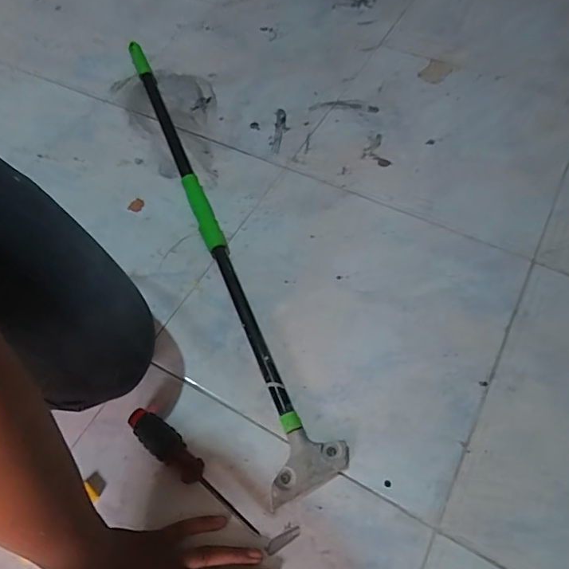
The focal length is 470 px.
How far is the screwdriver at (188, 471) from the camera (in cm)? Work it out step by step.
Opposite edges: (127, 420), (260, 534)
True size across the view ≈ 19.5 cm
Size in the image = √((260 − 127)² + (534 − 420)²) = 175 px
Distance = focal length × true size ÷ size in the image = 470 × 19.5 ÷ 175 = 52.4 cm
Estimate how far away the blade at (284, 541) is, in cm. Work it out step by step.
Opposite edges: (265, 552), (299, 526)
True size across the view ≈ 4.5 cm
Size in the image = √((299 − 265)² + (552 − 526)²) = 43 px
Distance = focal length × true size ÷ size in the image = 470 × 4.5 ÷ 43 = 49.2 cm
